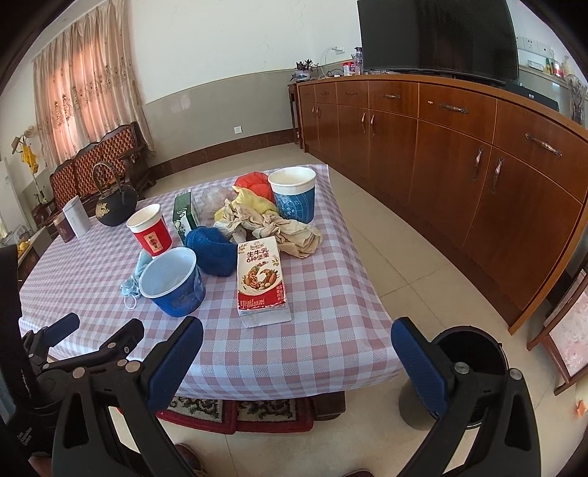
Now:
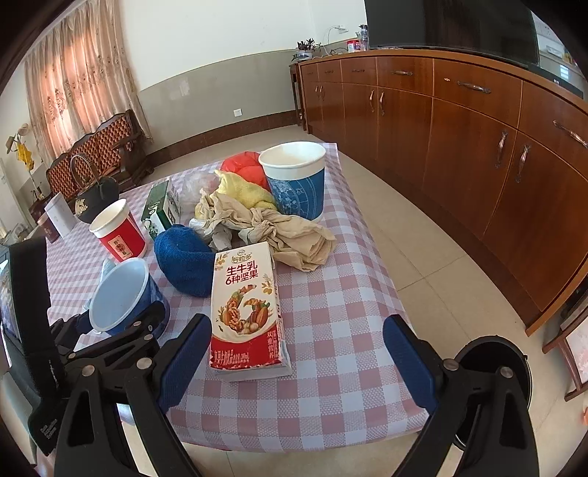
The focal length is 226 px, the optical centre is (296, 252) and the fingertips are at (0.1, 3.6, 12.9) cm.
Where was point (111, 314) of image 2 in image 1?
[163, 285]
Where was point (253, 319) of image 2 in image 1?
[267, 280]
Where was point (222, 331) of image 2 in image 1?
[245, 289]
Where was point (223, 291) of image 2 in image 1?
[245, 266]
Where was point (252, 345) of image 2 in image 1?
[266, 295]
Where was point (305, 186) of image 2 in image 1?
[300, 200]
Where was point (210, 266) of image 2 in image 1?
[233, 252]
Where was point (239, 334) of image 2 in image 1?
[257, 289]
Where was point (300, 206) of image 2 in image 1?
[296, 213]
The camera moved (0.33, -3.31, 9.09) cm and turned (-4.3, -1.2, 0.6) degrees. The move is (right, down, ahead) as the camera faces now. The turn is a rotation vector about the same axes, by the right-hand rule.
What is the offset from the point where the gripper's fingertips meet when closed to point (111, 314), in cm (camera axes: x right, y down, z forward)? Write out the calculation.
In image 1: (163, 285)
Lens distortion: too large to triangulate
Estimated depth ≈ 16.1 cm
Right of the camera ≈ -18.3 cm
Down from the camera ≈ 6.1 cm
Offset = (right, down, depth) - fingertips = (-18.3, 6.1, 16.1) - (0.1, 3.6, 12.9) = (-18.4, 2.5, 3.2) cm
If I closed now, would that point be between the fingertips? no
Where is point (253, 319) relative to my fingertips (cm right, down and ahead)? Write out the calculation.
In image 1: (267, 280)
Lens distortion: small
Without the rotation = (267, 280) rotated by (4.3, 1.2, -0.6) degrees = (272, 263)
Disparity in y = 263 - 319 = -56 px
Pixels from centre = 263 - 252 = 11 px
Depth = (focal length × move down - pixels from centre × move ahead) / disparity = (226 × (-3.31) - 11 × 9.09) / (-56) = (-748.06 - 99.99) / (-56) = -848.05 / (-56) = 15.1 cm
Right of the camera ≈ -3.0 cm
Down from the camera ≈ 4.6 cm
Offset = (right, down, depth) - fingertips = (-3.0, 4.6, 15.1) - (0.1, 3.6, 12.9) = (-3.1, 1.0, 2.2) cm
If I closed now, would that point be between the fingertips? no
